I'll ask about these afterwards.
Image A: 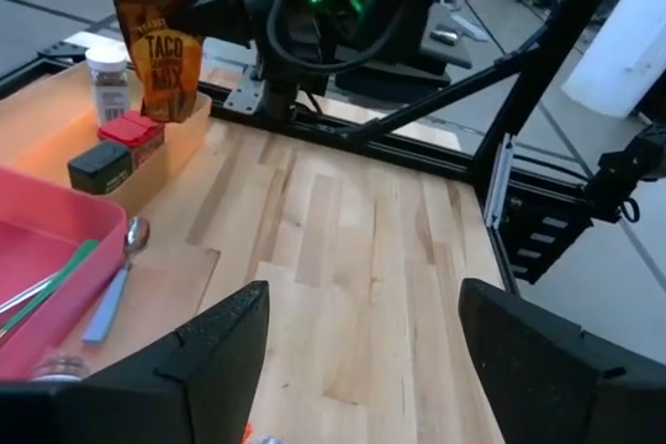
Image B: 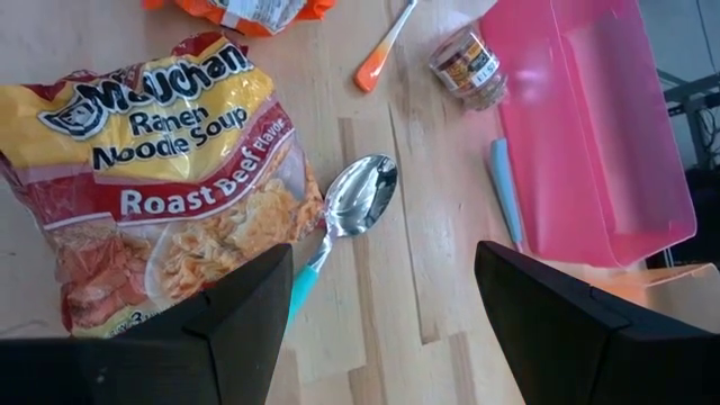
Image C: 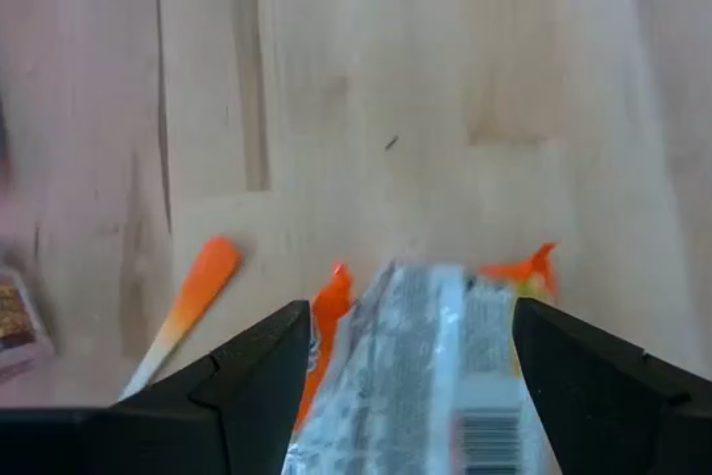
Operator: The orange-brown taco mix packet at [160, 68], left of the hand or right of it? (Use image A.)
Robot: Left.
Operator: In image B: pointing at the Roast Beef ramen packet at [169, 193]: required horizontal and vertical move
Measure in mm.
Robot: Left: 83 mm, up: 9 mm.
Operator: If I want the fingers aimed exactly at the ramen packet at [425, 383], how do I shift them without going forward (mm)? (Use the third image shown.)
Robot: Right: 6 mm, down: 38 mm.
